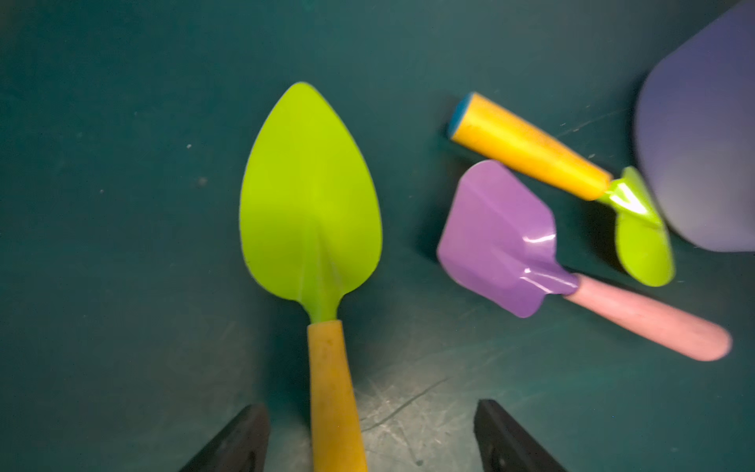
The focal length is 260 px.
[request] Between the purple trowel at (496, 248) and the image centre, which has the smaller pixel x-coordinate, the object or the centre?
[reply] the centre
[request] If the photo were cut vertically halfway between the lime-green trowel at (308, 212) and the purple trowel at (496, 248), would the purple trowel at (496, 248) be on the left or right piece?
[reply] right
